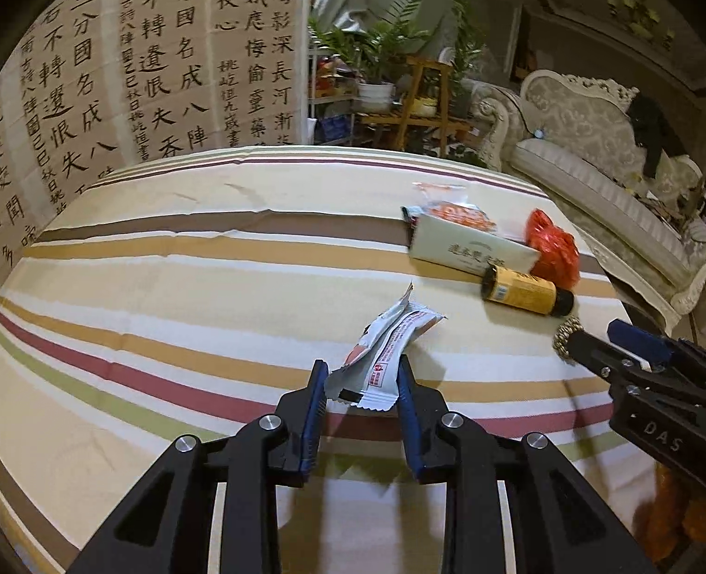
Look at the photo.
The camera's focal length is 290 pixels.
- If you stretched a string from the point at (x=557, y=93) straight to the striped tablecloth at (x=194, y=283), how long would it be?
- 2323 mm.
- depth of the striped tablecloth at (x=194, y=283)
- 173 mm.
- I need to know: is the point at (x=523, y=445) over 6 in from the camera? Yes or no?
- No.
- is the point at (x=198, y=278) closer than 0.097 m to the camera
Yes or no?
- No.
